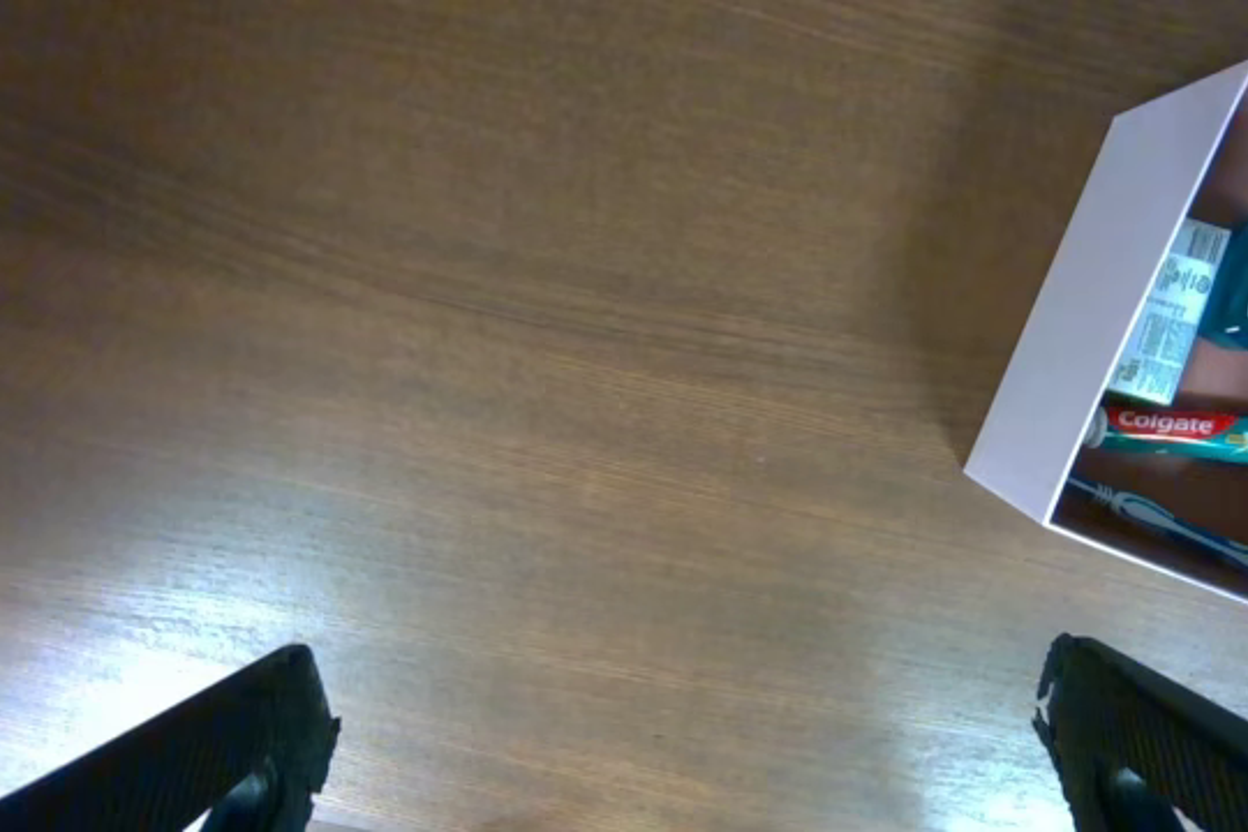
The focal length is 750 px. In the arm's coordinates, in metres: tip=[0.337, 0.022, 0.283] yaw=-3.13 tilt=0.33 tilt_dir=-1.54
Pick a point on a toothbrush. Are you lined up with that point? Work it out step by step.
Toothbrush: at (1126, 504)
Where the gripper would land: (699, 410)
Error right in the picture ≈ 0.222 m
Error up in the picture ≈ -0.048 m
Picture right, in the arm's axes = (cos(yaw), sin(yaw)) = (cos(-3.13), sin(-3.13)) = (-1.000, -0.012)
Picture up, in the arm's axes = (-sin(yaw), cos(yaw)) = (0.012, -1.000)
Move = error right × picture right + error up × picture up = 0.222 × (-1.000, -0.012) + (-0.048) × (0.012, -1.000) = (-0.223, 0.045) m
Goal = tip + move = (0.337, 0.022) + (-0.223, 0.045) = (0.114, 0.067) m
Distance to move = √((-0.223)² + 0.045²) = 0.227 m
Lined up (within 0.02 m)? 0.227 ≥ 0.02, so no
